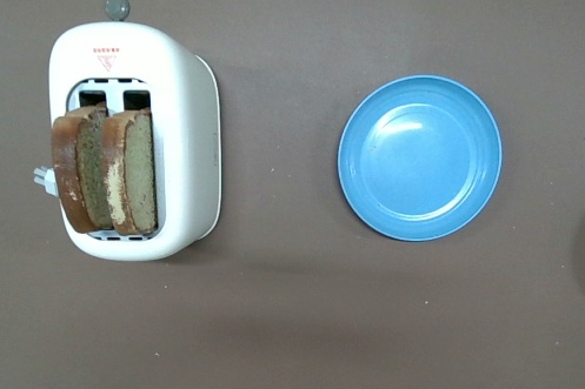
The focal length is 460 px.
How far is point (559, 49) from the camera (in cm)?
54.2
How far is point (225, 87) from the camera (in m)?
0.563
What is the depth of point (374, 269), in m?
0.607
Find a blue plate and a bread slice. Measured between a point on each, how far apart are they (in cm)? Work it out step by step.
Blue plate: pixel (421, 141), depth ≈ 56.3 cm
Bread slice: pixel (128, 138), depth ≈ 37.2 cm
Offset in the image plane ≈ 29.6 cm
Depth offset = 56.3 - 37.2 = 19.1 cm
Distance = √(offset in the image plane² + depth offset²) = √(29.6² + 19.1²) = 35.2 cm
